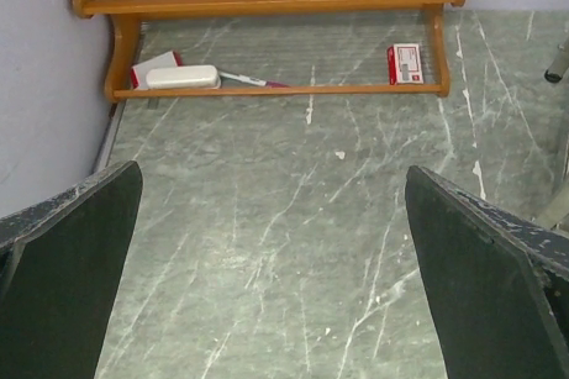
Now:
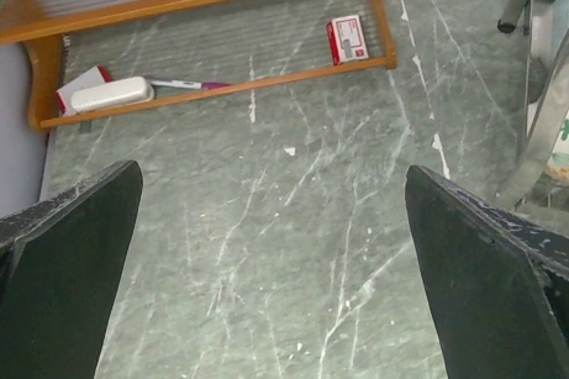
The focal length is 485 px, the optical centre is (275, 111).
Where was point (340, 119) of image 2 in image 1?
[389, 133]
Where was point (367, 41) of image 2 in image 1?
[423, 68]
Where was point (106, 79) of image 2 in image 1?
[179, 64]
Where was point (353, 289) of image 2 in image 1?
[384, 287]
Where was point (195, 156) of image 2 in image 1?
[251, 145]
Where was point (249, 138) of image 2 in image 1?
[303, 138]
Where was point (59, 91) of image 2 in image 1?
[134, 68]
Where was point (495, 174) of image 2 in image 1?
[528, 206]
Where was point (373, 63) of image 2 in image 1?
[427, 89]
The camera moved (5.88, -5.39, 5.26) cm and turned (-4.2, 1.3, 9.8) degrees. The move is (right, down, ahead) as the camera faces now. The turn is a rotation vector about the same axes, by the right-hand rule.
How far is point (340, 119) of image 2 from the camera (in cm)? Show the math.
Same point in image 1: (389, 133)
Lens distortion: small
Corrected for the turn = (389, 133) rotated by (4.2, -1.3, -9.8) degrees = (377, 79)
Disparity in y = 79 - 119 = -40 px
Pixels from centre = 79 - 111 = -32 px
Depth = (focal length * move down - pixels from centre * move ahead) / disparity = (485 * (-5.39) - (-32) * 5.26) / (-40) = (-2614.15 - (-168.32)) / (-40) = -2445.83 / (-40) = 61.1 cm
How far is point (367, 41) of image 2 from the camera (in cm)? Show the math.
Same point in image 1: (423, 68)
Lens distortion: small
Corrected for the turn = (423, 68) rotated by (4.2, -1.3, -9.8) degrees = (400, 9)
Disparity in x = 400 - 367 = 33 px
Pixels from centre = 400 - 275 = 125 px
Depth = (focal length * move right - pixels from centre * move ahead) / disparity = (485 * 5.88 - 125 * 5.26) / 33 = (2851.8 - 657.5) / 33 = 2194.3 / 33 = 66.5 cm
